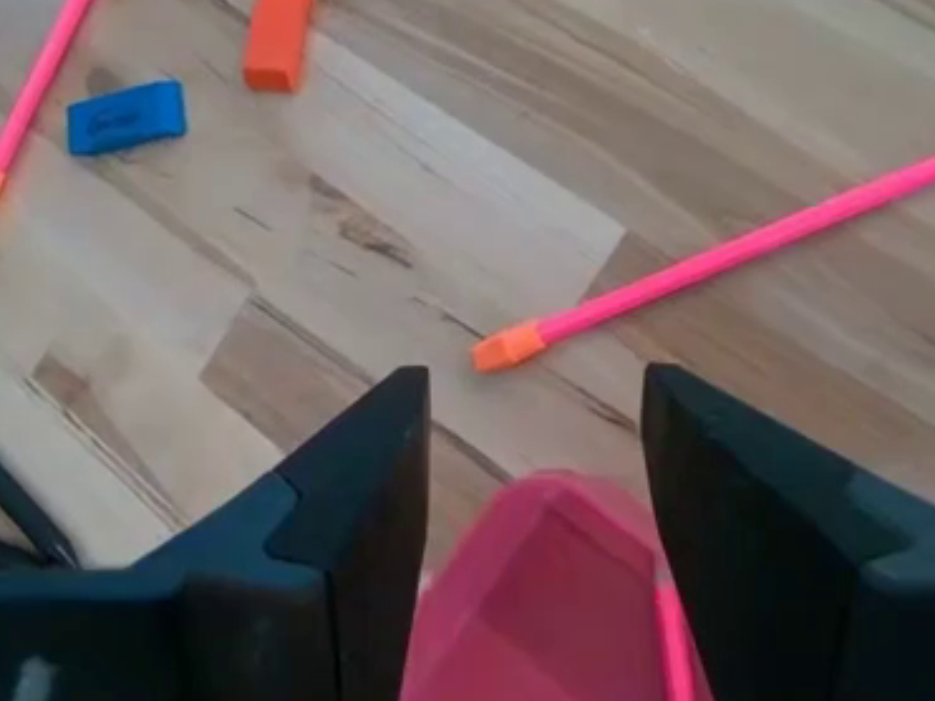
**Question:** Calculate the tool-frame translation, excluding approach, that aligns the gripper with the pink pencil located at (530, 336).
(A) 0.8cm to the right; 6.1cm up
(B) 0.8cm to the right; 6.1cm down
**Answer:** (B) 0.8cm to the right; 6.1cm down

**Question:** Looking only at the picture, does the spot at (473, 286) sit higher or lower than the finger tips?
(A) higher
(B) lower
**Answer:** (A) higher

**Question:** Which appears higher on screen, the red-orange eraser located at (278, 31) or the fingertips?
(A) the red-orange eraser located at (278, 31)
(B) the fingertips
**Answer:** (A) the red-orange eraser located at (278, 31)

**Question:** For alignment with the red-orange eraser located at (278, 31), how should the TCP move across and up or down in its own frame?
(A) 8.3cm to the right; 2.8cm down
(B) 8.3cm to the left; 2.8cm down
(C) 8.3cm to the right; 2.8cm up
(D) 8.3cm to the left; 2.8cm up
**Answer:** (D) 8.3cm to the left; 2.8cm up

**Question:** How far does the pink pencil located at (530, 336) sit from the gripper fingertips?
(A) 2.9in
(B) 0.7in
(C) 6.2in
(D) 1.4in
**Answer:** (C) 6.2in

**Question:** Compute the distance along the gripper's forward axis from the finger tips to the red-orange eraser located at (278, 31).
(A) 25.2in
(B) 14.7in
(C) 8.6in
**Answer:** (C) 8.6in

